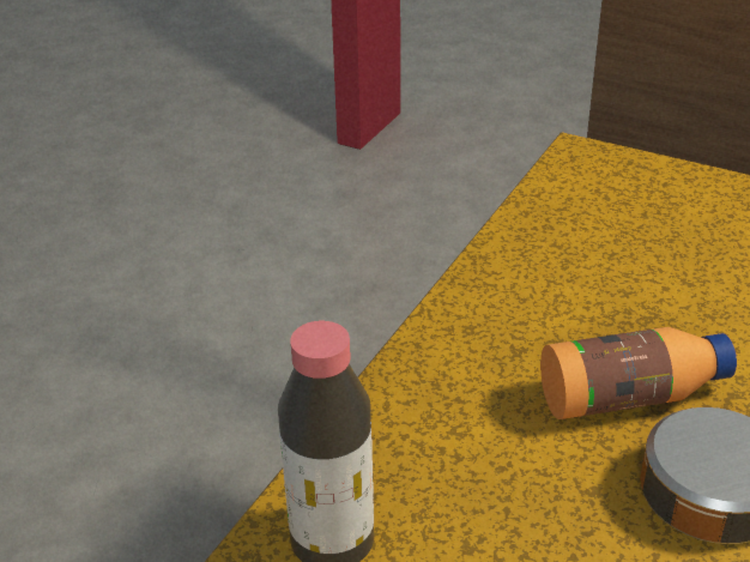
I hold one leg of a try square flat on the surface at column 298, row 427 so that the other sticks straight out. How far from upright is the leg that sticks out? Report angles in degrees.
70 deg
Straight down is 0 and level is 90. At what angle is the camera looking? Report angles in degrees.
54 deg
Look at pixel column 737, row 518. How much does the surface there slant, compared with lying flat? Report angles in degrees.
89 deg
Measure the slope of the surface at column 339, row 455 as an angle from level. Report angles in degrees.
89 deg
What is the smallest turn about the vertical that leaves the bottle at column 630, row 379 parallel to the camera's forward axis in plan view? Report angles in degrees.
79 deg
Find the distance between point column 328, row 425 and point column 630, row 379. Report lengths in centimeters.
23.0 cm
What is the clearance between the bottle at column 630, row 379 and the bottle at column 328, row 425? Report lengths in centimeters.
14.3 cm
